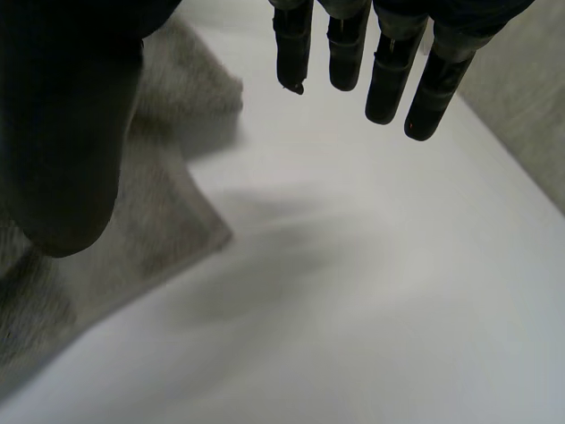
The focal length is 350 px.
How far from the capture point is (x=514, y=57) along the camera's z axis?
59.8 cm

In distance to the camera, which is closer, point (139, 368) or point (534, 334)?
point (139, 368)

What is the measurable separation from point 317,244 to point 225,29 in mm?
282

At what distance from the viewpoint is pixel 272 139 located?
326mm

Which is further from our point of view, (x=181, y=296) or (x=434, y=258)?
(x=434, y=258)

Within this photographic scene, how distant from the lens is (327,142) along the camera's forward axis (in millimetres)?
364

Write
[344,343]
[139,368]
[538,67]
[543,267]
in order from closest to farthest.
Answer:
[139,368] → [344,343] → [543,267] → [538,67]

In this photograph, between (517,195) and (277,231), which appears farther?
(517,195)

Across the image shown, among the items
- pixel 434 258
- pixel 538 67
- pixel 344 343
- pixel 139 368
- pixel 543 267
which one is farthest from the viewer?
pixel 538 67

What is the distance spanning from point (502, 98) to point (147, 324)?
68.2 centimetres

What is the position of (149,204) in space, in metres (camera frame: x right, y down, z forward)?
(-0.086, -0.005, 0.227)

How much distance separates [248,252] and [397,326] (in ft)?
0.412

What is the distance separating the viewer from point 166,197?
235 millimetres

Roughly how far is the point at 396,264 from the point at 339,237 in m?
0.059

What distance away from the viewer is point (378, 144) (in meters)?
0.411

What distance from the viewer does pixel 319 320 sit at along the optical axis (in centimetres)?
23.8

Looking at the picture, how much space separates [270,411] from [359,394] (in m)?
0.062

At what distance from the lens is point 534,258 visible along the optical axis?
436 mm

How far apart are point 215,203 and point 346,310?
0.397 feet

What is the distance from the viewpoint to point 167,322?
19.5 cm

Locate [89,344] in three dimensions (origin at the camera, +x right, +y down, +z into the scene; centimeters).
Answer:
(-9.7, 6.7, 17.4)

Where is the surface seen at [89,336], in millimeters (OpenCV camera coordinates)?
(-98, 63, 176)

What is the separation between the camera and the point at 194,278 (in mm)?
216
